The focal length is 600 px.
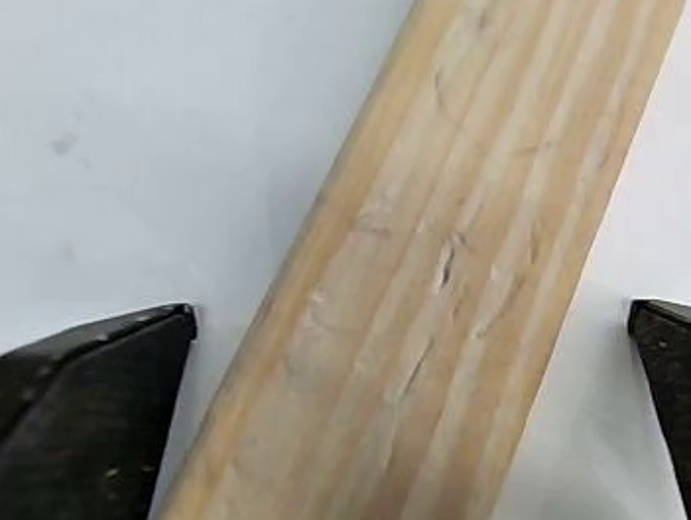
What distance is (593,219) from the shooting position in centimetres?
9.0

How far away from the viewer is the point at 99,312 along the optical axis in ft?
0.352

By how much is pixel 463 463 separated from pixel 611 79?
6.5cm

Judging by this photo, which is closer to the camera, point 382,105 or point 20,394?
point 20,394

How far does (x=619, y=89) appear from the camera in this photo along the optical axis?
0.094 metres

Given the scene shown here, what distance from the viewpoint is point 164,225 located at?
0.111 metres

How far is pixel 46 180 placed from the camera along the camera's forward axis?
115 millimetres

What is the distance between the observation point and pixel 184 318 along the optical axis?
0.335 ft

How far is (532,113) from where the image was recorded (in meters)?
0.094

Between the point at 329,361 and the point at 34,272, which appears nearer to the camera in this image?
the point at 329,361

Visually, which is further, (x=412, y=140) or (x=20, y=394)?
(x=412, y=140)

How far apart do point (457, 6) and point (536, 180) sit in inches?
1.26

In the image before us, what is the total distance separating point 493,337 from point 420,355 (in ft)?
0.037

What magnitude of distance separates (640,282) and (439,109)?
4.6 centimetres

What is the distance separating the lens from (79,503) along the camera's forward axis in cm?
7.1

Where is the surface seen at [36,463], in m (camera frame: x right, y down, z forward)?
(-0.031, 0.021, 0.064)

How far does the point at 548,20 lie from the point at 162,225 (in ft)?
0.244

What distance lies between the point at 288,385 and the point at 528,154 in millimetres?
51

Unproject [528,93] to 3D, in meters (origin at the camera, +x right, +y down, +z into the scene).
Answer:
(0.029, -0.027, 0.095)

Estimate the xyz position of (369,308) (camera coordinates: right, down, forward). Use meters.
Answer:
(0.003, 0.007, 0.084)

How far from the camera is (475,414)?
0.081m
